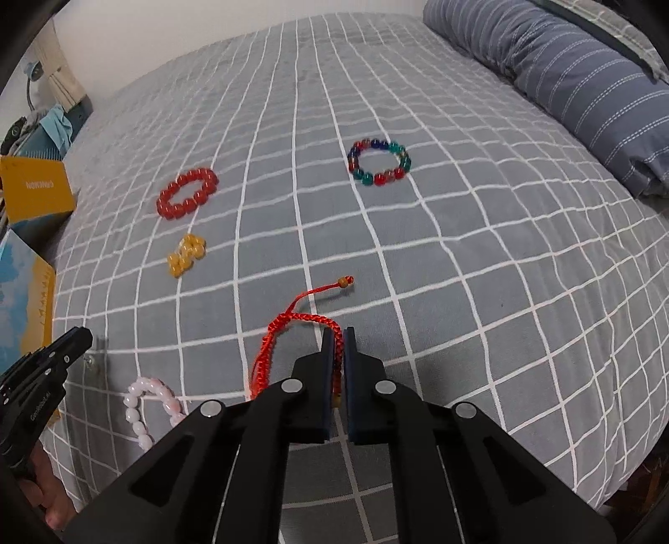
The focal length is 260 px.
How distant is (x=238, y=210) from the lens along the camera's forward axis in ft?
0.664

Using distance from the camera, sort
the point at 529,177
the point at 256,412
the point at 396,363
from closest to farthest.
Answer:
the point at 256,412, the point at 396,363, the point at 529,177

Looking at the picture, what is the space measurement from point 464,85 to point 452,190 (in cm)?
34.1

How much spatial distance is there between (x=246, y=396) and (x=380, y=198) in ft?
0.555

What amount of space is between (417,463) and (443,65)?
0.657m

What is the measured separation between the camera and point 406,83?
0.340 meters

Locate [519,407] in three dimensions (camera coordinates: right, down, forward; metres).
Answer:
(0.110, 0.083, 0.114)

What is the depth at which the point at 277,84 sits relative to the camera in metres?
0.375

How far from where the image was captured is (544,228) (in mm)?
170

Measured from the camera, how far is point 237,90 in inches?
15.23

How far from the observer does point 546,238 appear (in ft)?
0.546

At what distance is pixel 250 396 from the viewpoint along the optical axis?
0.431 ft

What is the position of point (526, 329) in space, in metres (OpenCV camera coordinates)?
(0.124, 0.038, 0.136)

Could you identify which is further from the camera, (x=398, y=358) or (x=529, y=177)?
(x=529, y=177)

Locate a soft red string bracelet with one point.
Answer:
(293, 331)

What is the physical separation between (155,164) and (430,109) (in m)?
0.392

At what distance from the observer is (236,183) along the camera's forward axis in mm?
224

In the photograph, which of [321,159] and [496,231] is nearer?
[496,231]
